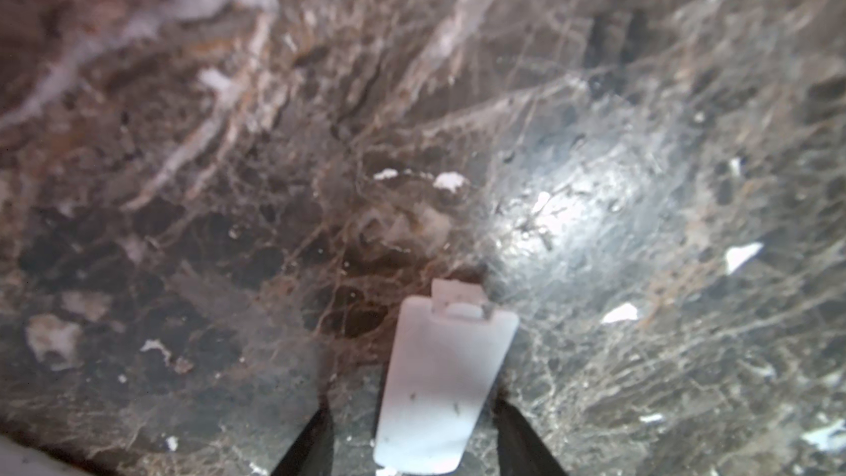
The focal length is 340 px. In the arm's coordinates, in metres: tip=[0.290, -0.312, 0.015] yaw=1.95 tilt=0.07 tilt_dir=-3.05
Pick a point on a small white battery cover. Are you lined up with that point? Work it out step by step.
Small white battery cover: at (451, 343)
Going straight down, the gripper lands at: (410, 422)
Gap right in the picture ~ 0.010 m
Gap up in the picture ~ 0.027 m
Picture right, in the arm's axes = (cos(yaw), sin(yaw)) = (cos(1.95), sin(1.95)) = (-0.370, 0.929)
Picture up, in the arm's axes = (-sin(yaw), cos(yaw)) = (-0.929, -0.370)
Move = gap right * picture right + gap up * picture up = 0.010 * (-0.370, 0.929) + 0.027 * (-0.929, -0.370) = (-0.029, -0.001) m
Goal = tip + move = (0.290, -0.312) + (-0.029, -0.001) = (0.261, -0.313) m
Length of the move = sqrt((-0.029)**2 + (-0.001)**2) = 0.029 m
Lined up (within 0.02 m)? 0.029 >= 0.02, so no
